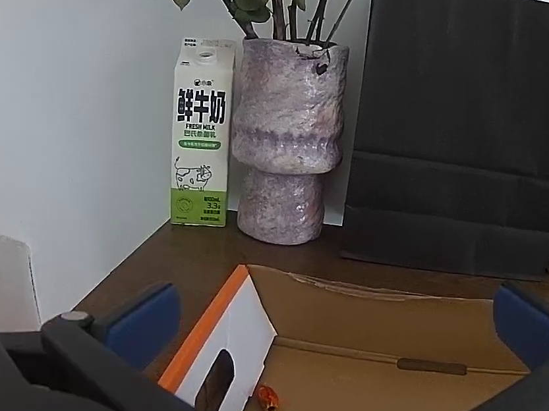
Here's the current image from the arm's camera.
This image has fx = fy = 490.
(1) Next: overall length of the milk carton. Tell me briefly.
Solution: Along its longest axis, the milk carton measures 23.1 cm.
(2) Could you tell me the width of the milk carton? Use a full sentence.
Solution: Side to side, the width of the milk carton is about 7.1 cm.
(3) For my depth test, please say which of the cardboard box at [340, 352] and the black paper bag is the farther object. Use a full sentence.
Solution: Comparing how far the cardboard box at [340, 352] and the black paper bag are from the camera, the farther is the black paper bag.
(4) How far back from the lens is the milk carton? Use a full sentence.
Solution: The estimated depth of the milk carton from the camera is 56.4 cm.
